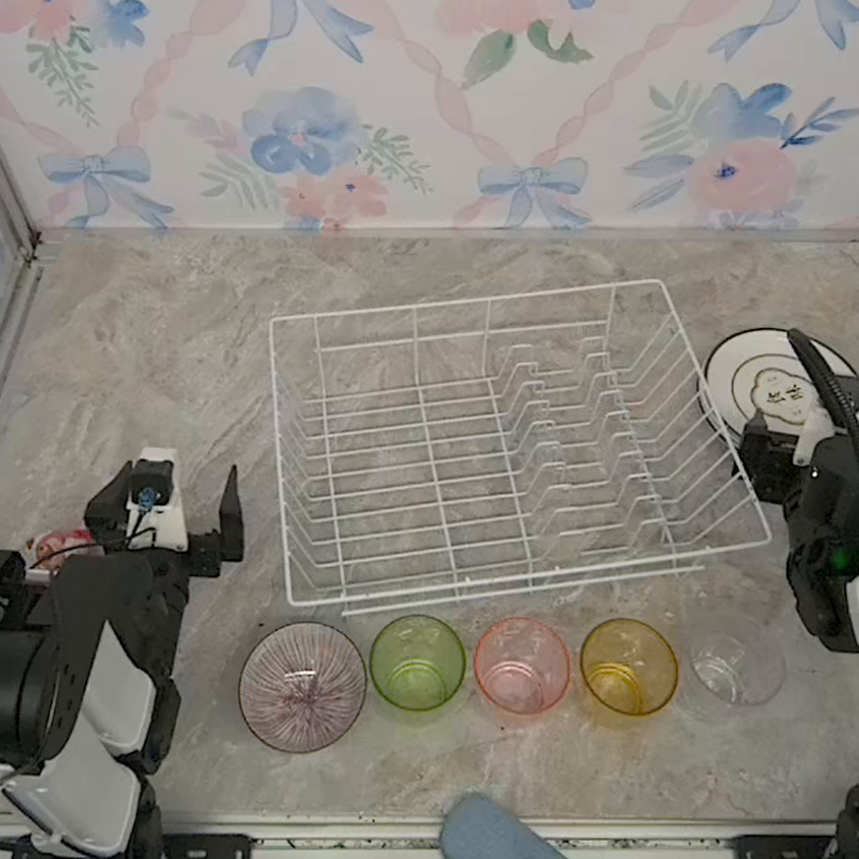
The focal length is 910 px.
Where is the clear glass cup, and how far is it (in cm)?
(728, 669), 86.6 cm
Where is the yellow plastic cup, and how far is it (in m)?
(629, 667), 0.858 m
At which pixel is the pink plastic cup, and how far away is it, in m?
(523, 666), 0.863 m
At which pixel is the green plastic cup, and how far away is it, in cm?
(419, 661), 86.3 cm
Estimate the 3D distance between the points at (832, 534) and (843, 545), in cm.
1.1
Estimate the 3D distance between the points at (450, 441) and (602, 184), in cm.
42.4
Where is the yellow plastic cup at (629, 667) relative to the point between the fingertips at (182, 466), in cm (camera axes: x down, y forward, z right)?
18.4, -3.0, 42.7
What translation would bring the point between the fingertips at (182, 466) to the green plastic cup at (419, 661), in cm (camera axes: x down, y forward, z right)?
18.0, -2.5, 22.9
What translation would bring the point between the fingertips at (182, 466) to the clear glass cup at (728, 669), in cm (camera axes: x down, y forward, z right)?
18.9, -2.2, 52.3
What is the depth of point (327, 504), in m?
0.958
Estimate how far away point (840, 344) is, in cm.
111.8
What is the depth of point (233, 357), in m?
1.103
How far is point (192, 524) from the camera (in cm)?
96.3
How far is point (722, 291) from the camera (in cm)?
117.7
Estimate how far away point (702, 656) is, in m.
0.866
